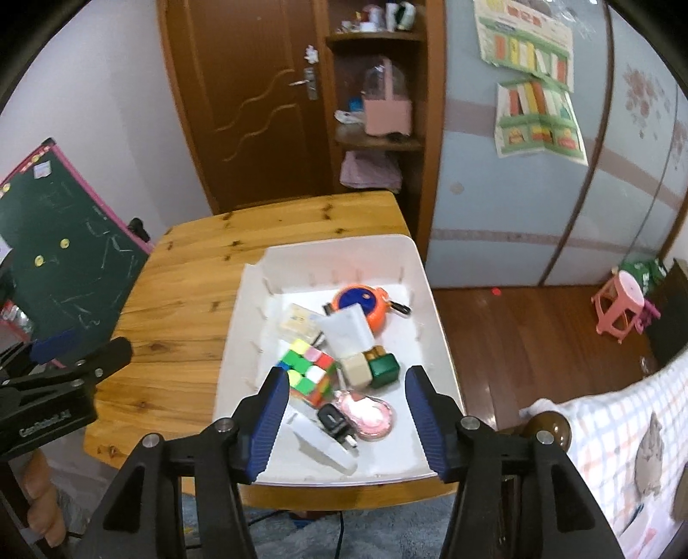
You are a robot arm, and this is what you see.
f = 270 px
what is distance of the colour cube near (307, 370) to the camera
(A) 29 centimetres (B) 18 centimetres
A
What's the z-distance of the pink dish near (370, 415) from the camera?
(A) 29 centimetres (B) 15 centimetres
A
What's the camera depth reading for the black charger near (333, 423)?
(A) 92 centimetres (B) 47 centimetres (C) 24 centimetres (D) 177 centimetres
C
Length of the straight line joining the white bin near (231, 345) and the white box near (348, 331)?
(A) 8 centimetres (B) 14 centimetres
B
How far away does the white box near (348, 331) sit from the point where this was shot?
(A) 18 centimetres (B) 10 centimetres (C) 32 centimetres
C
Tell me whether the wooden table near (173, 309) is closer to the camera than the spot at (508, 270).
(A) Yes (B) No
A
